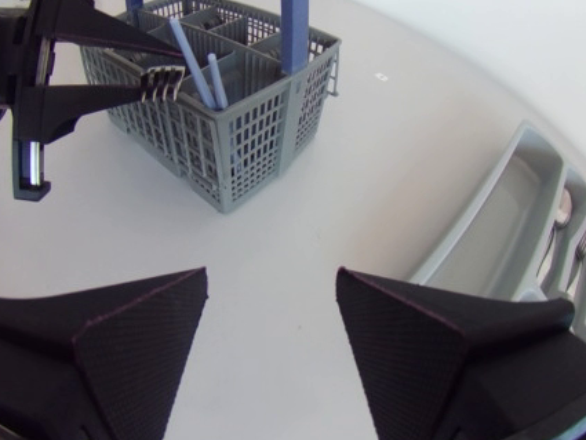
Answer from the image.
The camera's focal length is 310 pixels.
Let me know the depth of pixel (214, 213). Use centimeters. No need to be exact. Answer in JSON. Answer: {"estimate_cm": 27}
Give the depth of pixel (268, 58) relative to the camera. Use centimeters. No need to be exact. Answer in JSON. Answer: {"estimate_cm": 21}
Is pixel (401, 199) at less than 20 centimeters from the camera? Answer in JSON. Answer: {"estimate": false}
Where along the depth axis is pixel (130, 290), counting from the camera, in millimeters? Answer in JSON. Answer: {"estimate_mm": 73}
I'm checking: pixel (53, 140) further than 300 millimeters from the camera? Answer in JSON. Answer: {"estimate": false}
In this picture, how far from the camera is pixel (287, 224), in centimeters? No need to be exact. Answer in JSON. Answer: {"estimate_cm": 28}
